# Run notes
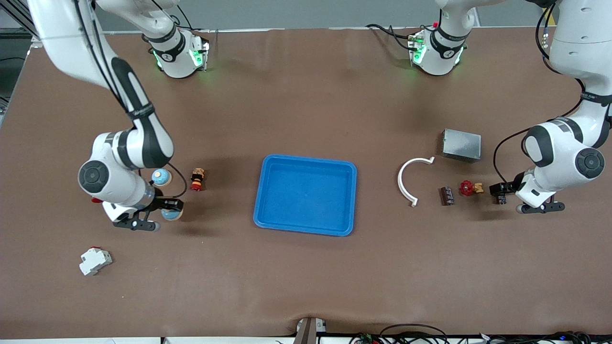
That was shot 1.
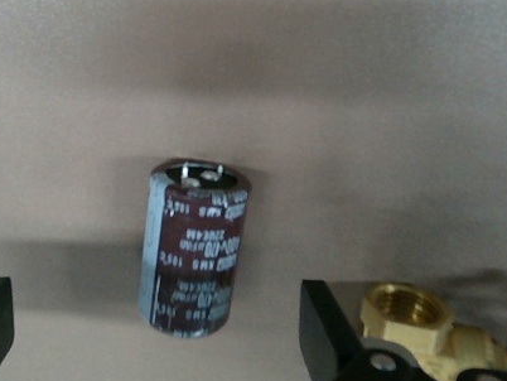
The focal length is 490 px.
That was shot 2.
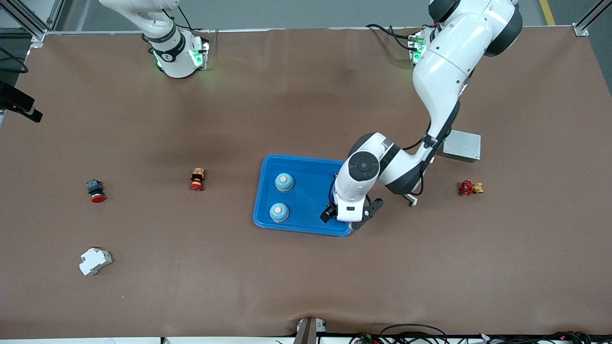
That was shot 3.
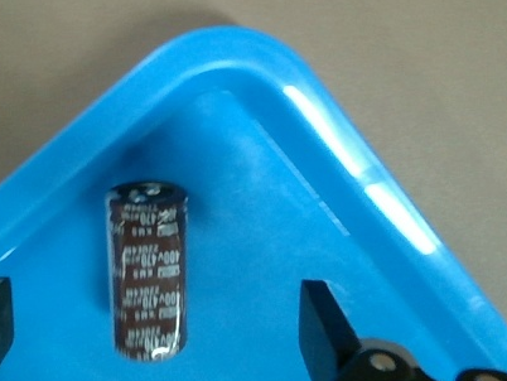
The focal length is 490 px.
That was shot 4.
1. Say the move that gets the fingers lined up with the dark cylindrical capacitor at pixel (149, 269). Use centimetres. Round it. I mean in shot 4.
Left: 0 cm / up: 1 cm.
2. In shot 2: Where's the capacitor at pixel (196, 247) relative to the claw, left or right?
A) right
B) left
A
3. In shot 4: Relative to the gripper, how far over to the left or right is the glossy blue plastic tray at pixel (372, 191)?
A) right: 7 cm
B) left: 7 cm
A
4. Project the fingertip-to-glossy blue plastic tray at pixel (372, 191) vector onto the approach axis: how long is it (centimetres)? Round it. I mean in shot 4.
1 cm.
